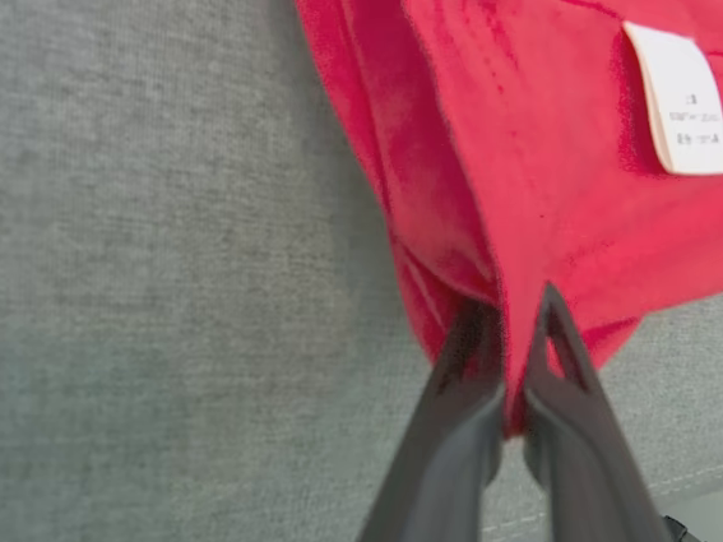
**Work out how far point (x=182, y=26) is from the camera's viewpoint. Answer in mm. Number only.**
109

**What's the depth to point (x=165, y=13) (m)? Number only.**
0.11

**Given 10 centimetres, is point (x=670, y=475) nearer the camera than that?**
no

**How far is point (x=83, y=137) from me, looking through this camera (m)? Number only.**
0.10

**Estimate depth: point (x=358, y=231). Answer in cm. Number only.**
12

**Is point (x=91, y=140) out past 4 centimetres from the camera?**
yes

